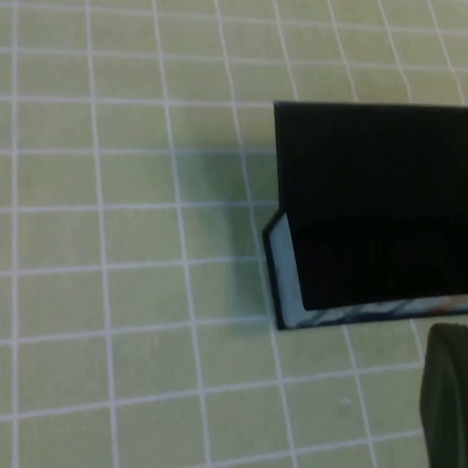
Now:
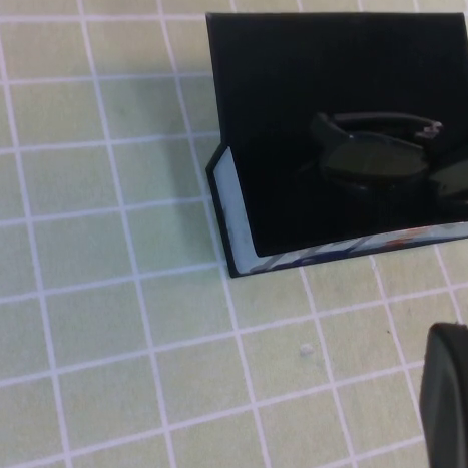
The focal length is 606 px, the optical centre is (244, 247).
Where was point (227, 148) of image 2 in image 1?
[284, 214]
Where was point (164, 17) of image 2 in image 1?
[236, 104]
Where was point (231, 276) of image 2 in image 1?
[279, 328]
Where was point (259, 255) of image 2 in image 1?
[306, 308]
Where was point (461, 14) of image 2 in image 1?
out of view
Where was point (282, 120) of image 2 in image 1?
[331, 191]
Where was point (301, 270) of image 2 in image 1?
[344, 328]
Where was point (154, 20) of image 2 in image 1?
[227, 106]
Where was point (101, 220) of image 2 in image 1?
[166, 271]
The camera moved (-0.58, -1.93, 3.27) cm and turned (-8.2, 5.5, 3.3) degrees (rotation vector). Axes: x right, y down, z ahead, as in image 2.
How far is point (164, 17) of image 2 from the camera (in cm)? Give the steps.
In image 1: (236, 104)
Lens distortion: small
Without the rotation = (236, 104) rotated by (8.2, -5.5, -3.3) degrees = (165, 10)
Parallax in y = 10 - 17 = -7 px, too small to triangulate
Depth ~ 37.5 cm
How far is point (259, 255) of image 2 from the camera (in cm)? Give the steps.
In image 1: (306, 308)
Lens distortion: small
Without the rotation = (306, 308) rotated by (8.2, -5.5, -3.3) degrees = (248, 219)
Parallax in y = 219 - 255 = -36 px
Pixels from centre = 219 - 247 = -28 px
Depth = (focal length * move down - pixels from centre * move ahead) / parallax = (606 * (-1.93) - (-28) * 3.27) / (-36) = (-1169.58 - (-91.56)) / (-36) = -1078.02 / (-36) = 29.9 cm
